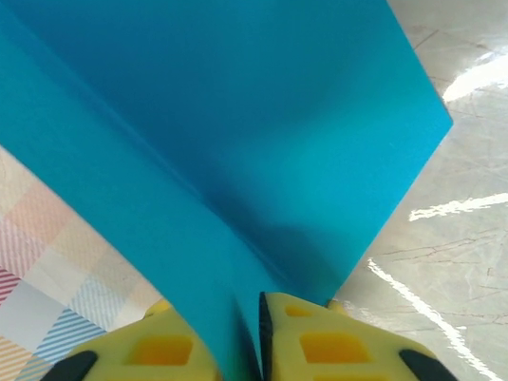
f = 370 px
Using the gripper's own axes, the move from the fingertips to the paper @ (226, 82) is 1 cm left, 5 cm up and 3 cm forward.
